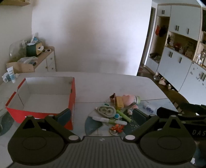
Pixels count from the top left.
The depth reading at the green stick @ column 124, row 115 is sixteen inches.
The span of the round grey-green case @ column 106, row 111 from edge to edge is two inches.
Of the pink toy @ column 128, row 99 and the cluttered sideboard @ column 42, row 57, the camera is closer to the pink toy.
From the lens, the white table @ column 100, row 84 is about twenty-four inches away.
